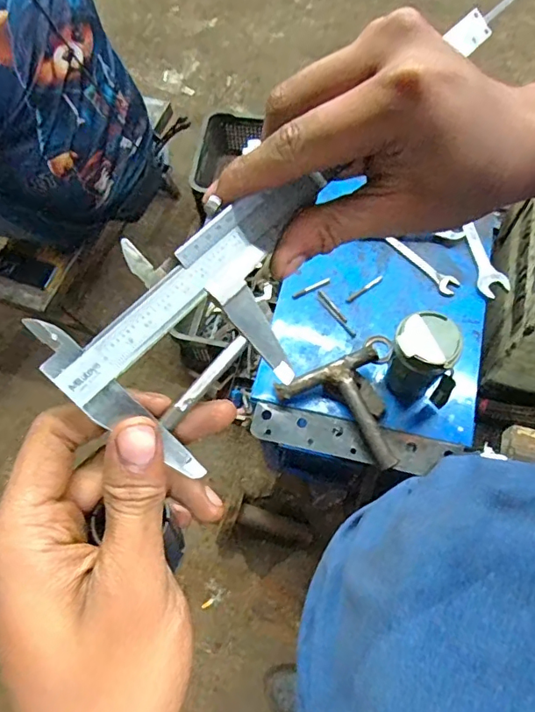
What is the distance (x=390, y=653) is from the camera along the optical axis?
0.276 metres

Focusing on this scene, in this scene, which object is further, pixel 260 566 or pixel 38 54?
pixel 260 566

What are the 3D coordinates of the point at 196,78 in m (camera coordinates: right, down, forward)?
(-0.267, -1.045, 1.937)

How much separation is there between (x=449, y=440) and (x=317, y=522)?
2.301 feet

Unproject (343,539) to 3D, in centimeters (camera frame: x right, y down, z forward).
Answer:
(7.2, 17.5, 47.3)

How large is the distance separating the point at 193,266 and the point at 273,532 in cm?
121.8

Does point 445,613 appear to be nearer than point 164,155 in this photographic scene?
Yes

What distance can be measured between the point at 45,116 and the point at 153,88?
3.456 feet

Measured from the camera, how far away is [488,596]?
0.795 ft

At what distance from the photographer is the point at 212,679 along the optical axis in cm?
117.0

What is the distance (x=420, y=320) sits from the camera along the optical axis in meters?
0.653

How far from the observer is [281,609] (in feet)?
4.156

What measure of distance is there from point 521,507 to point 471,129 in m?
0.214

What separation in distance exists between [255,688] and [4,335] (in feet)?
3.978

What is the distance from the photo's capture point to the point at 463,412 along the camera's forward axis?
28.78 inches

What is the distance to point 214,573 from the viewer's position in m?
1.307

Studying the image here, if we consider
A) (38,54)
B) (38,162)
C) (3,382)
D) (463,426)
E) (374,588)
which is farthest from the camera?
(3,382)

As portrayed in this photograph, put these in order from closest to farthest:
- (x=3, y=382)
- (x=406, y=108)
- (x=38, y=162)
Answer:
(x=406, y=108) → (x=38, y=162) → (x=3, y=382)

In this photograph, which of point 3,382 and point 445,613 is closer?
point 445,613

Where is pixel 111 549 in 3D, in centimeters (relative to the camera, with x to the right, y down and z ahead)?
(-5.1, 6.4, 16.6)

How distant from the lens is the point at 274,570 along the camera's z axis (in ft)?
4.239

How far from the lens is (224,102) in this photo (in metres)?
1.917

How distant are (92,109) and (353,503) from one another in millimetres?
1116
